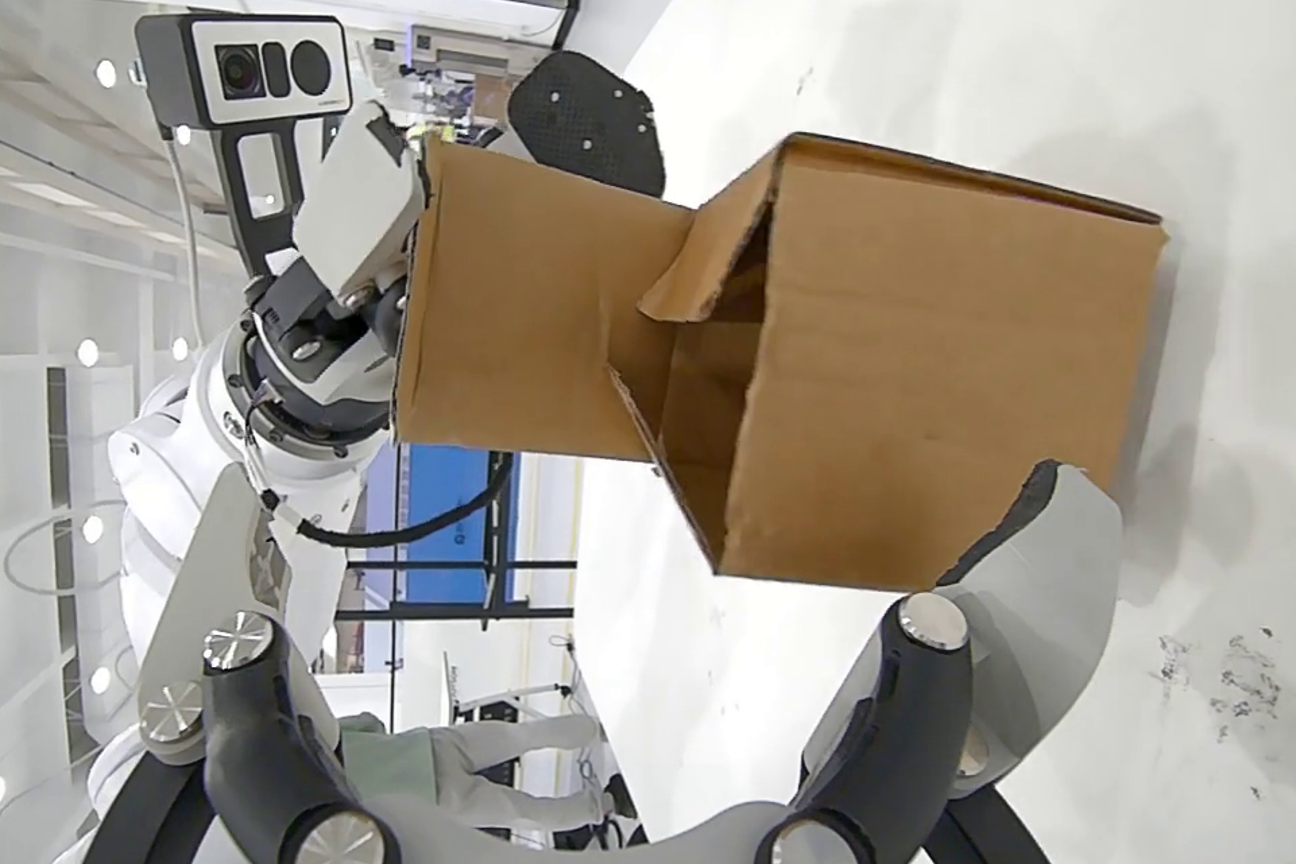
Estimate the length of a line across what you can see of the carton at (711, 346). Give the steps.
True size ~ 16.1 cm
Edges: (408, 302), (1129, 407)
Size in the image = sqrt((1129 - 408)**2 + (407 - 302)**2) = 729 px
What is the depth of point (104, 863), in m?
0.07
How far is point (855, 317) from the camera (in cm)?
11.9
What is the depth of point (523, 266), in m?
0.16
